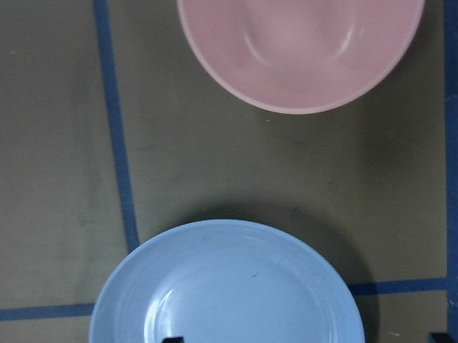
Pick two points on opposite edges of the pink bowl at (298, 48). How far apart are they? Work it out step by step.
True size ≈ 12.1 cm
Edge pixels: (195, 55), (403, 55)
Size in pixels = 403 - 195 = 208 px
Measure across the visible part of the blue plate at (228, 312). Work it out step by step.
True size ≈ 19.1 cm
Edge pixels: (93, 312), (359, 312)
Size in pixels = 359 - 93 = 266 px
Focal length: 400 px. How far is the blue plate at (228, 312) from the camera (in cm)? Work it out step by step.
Distance from the camera = focal length · true size / size in pixels = 400 · 19.1 / 266 = 28.7 cm
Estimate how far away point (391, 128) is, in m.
0.283
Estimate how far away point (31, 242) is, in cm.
30.3
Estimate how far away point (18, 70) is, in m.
0.282
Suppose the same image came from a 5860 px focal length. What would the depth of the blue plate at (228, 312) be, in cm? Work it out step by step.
Distance from the camera = focal length · true size / size in pixels = 5860 · 19.1 / 266 = 420.8 cm
